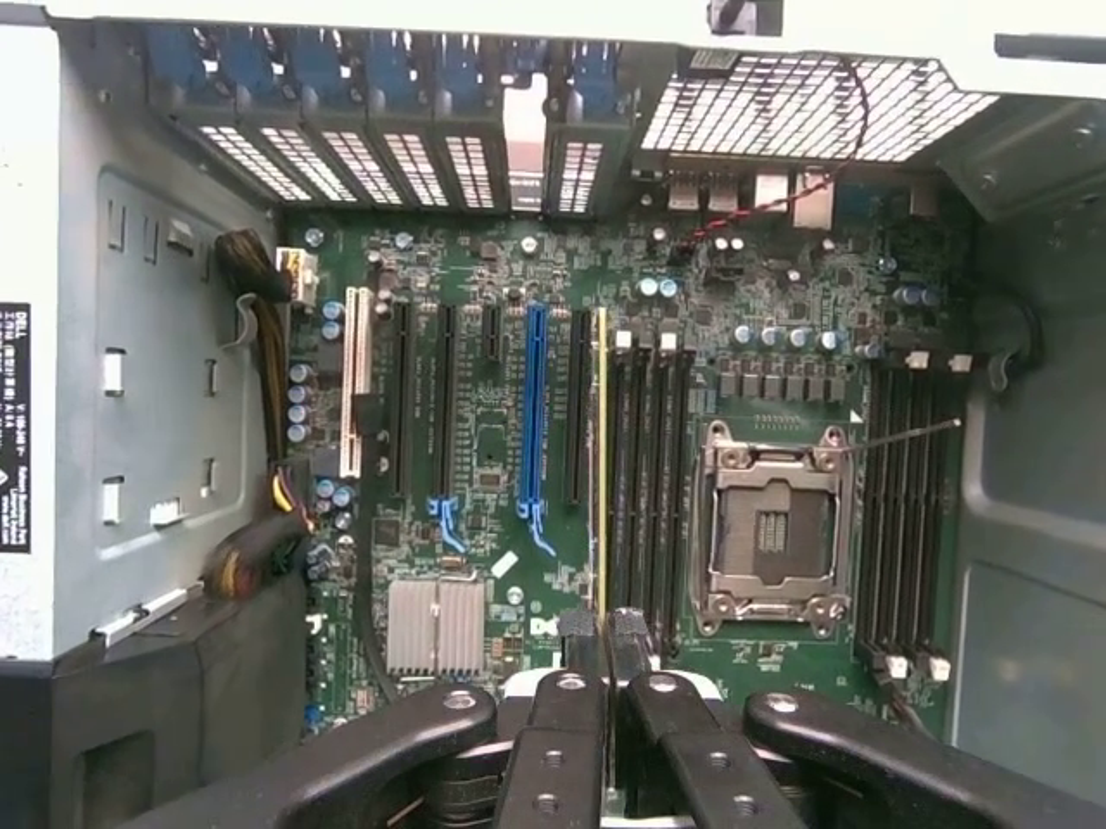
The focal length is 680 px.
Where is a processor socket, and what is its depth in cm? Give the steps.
Position in the image: (769, 505)
Opposite edges: (767, 621), (773, 447)
Apparent size = √((773 - 767)² + (621 - 447)²) = 174 px
Actual size ≈ 8.4 cm
Depth = focal length · actual size / apparent size = 680 · 8.4 / 174 = 32.8 cm
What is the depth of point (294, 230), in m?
0.318
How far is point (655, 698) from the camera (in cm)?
10.6
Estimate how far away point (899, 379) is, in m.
0.325
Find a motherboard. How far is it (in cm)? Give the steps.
Position in the image: (550, 418)
Opposite edges: (297, 456), (955, 458)
Apparent size = √((955 - 297)² + (458 - 456)²) = 658 px
Actual size ≈ 31.8 cm
Depth = focal length · actual size / apparent size = 680 · 31.8 / 658 = 32.9 cm
